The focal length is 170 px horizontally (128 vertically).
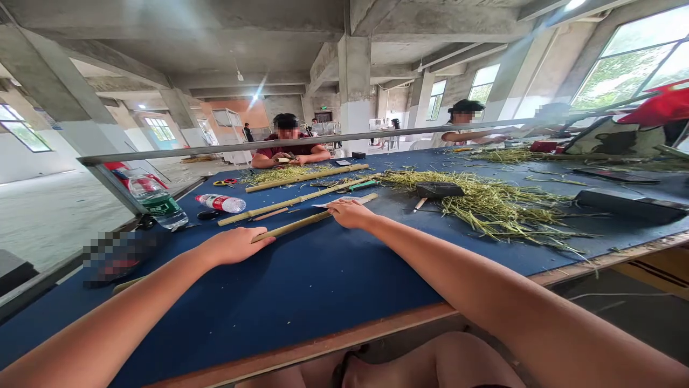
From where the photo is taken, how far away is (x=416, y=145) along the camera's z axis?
202.8 cm

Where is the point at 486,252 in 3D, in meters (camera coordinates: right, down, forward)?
(0.266, 0.147, 0.360)

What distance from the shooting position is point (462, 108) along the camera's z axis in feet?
5.279

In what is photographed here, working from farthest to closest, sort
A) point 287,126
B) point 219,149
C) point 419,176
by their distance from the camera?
point 287,126
point 419,176
point 219,149

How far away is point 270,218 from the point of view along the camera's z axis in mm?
482

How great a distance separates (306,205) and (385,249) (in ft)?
1.029

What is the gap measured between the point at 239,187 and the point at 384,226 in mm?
732

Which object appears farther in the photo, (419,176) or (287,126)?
(287,126)

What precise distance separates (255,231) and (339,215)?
0.197 meters

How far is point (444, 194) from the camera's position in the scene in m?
0.578

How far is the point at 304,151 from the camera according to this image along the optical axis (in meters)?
1.385

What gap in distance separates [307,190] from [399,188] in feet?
1.206

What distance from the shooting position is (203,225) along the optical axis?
1.495ft

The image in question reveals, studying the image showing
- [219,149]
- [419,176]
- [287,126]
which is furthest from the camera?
[287,126]

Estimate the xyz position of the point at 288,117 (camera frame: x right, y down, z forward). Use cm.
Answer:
(-40.2, -73.2, 116.2)

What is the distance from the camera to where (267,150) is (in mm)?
1224

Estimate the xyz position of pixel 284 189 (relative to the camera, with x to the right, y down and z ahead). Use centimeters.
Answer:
(-26.3, -2.5, 71.0)

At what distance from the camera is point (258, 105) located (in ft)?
22.626

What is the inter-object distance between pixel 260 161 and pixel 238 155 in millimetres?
4676

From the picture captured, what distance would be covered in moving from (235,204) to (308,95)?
8.788m

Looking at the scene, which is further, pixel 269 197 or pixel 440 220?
pixel 269 197

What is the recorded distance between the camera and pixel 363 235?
401mm
